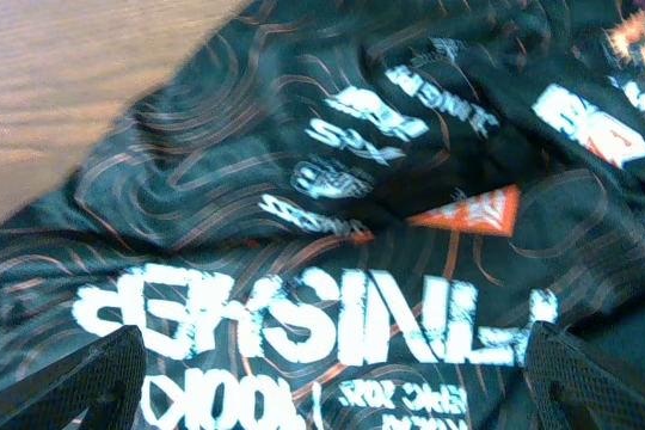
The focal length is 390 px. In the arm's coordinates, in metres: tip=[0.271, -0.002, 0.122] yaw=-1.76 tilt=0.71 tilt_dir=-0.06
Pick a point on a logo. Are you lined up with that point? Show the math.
Logo: at (357, 102)
Going straight down, the gripper lands at: (357, 336)
Gap right in the picture ≈ 0.001 m
Gap up in the picture ≈ 0.149 m
Picture right, in the arm's axes = (cos(yaw), sin(yaw)) = (cos(-1.76), sin(-1.76)) = (-0.188, -0.982)
Picture up, in the arm's axes = (-sin(yaw), cos(yaw)) = (0.982, -0.188)
Move = gap right · picture right + gap up · picture up = 0.001 · (-0.188, -0.982) + 0.149 · (0.982, -0.188) = (0.146, -0.029) m
Target = tip + move = (0.271, -0.002) + (0.146, -0.029) = (0.417, -0.031) m
Length of the move = √(0.146² + (-0.029)²) = 0.149 m
Lined up (within 0.02 m)? 0.149 ≥ 0.02, so no
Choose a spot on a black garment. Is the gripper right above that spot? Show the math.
Black garment: at (194, 220)
Going straight down, the gripper lands at: (357, 336)
Gap right in the picture ≈ -0.105 m
Gap up in the picture ≈ 0.070 m
Picture right, in the arm's axes = (cos(yaw), sin(yaw)) = (cos(-1.76), sin(-1.76)) = (-0.188, -0.982)
Picture up, in the arm's axes = (-sin(yaw), cos(yaw)) = (0.982, -0.188)
Move = gap right · picture right + gap up · picture up = -0.105 · (-0.188, -0.982) + 0.070 · (0.982, -0.188) = (0.088, 0.090) m
Target = tip + move = (0.271, -0.002) + (0.088, 0.090) = (0.359, 0.088) m
Length of the move = √(0.088² + 0.090²) = 0.126 m
Lined up (within 0.02 m)? 0.126 ≥ 0.02, so no
